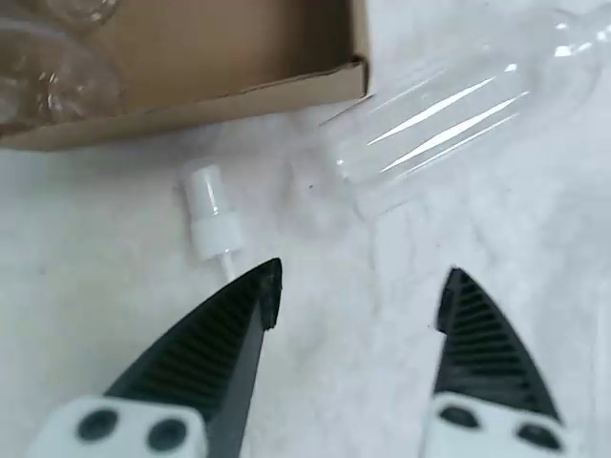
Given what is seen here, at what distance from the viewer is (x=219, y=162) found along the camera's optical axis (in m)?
0.216

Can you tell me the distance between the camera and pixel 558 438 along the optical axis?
72 millimetres

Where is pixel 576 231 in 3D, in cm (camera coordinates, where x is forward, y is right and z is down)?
(19.9, 12.1, 0.1)

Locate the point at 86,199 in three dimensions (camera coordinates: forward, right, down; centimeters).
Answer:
(22.4, -11.8, -1.5)

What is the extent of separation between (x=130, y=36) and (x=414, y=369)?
0.217 meters

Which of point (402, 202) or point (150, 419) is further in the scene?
point (402, 202)

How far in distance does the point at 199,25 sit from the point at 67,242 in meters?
0.130

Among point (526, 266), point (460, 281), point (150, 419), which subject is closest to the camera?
point (150, 419)

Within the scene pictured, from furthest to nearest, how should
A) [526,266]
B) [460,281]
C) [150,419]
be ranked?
1. [526,266]
2. [460,281]
3. [150,419]

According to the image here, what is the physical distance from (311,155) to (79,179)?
121mm

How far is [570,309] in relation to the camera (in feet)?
0.657

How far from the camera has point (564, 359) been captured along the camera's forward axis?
0.660 feet

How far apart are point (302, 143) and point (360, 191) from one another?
37 millimetres

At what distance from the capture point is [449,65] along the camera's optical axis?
7.98 inches

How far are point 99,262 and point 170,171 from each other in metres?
0.061

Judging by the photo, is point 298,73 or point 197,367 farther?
point 298,73

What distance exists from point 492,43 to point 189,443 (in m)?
0.206

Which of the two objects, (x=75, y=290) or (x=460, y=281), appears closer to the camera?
(x=460, y=281)

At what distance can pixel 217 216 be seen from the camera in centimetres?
21.7

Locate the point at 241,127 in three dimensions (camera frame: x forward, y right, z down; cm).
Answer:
(21.4, -3.6, -5.1)

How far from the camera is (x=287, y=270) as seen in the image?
0.702 ft

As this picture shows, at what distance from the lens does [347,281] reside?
0.211 m

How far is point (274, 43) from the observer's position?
21.1cm
